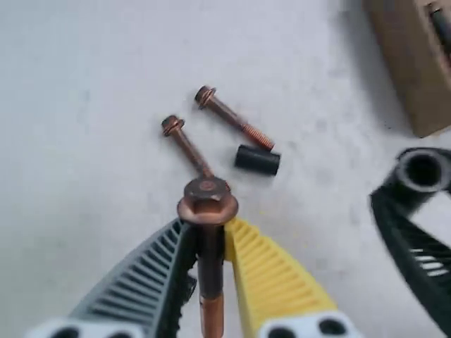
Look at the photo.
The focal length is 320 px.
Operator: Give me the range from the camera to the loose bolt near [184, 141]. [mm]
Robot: 253
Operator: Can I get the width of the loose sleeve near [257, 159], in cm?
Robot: 2
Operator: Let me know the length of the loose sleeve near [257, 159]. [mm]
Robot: 33
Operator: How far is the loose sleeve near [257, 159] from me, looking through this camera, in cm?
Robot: 24
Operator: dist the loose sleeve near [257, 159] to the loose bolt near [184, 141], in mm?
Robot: 60
